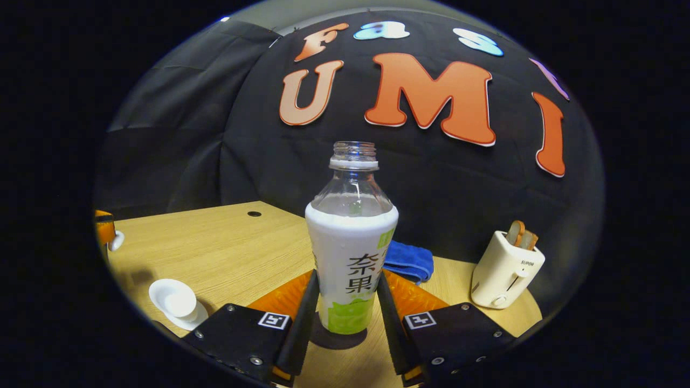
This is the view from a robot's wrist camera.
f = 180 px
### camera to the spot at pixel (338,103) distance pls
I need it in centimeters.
43.4 cm

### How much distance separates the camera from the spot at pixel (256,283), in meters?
0.239 m

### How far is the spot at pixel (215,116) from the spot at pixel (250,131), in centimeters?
28.7 cm

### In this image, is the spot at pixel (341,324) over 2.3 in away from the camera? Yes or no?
Yes

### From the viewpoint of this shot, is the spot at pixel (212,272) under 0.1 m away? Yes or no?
No

